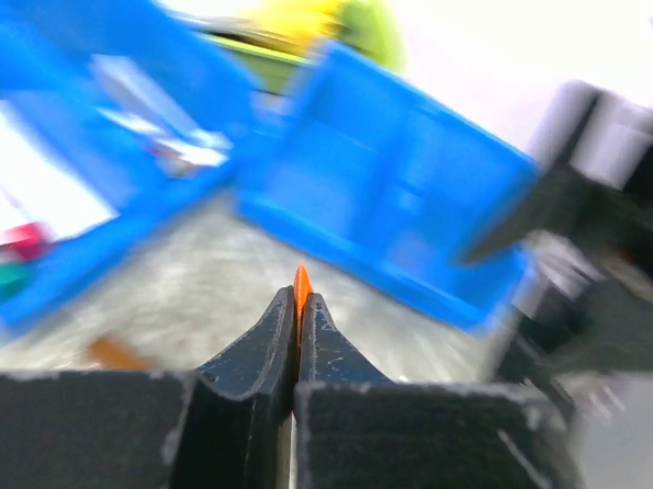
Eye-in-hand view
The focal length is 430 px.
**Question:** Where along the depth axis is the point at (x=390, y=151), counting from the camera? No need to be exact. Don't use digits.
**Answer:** Five hundred eighty-seven millimetres.

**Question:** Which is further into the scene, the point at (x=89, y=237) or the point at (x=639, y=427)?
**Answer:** The point at (x=639, y=427).

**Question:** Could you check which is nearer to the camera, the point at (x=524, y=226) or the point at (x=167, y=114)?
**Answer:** The point at (x=524, y=226).

